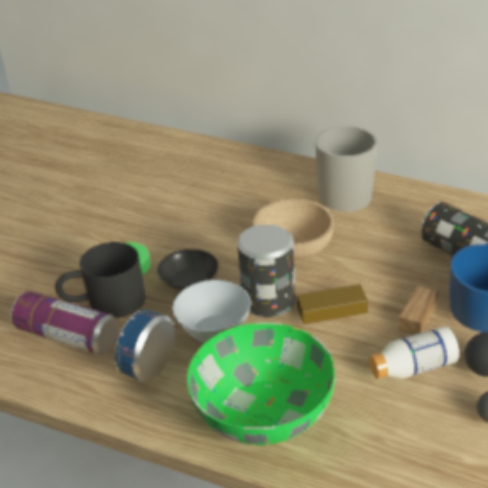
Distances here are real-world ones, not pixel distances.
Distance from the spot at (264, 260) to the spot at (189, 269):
7 in
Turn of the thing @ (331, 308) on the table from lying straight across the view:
11°
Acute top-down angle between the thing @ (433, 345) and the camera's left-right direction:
18°
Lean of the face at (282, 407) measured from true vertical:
90°
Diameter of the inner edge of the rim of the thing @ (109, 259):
3 in
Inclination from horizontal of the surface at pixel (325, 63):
90°
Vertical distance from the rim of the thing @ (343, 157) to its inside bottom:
4 in
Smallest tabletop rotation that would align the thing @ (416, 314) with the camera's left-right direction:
61°
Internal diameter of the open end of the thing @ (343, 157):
4 in
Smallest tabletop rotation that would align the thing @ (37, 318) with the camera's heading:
61°
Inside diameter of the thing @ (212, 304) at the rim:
4 in
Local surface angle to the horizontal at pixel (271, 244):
1°
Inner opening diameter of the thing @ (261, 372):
7 in
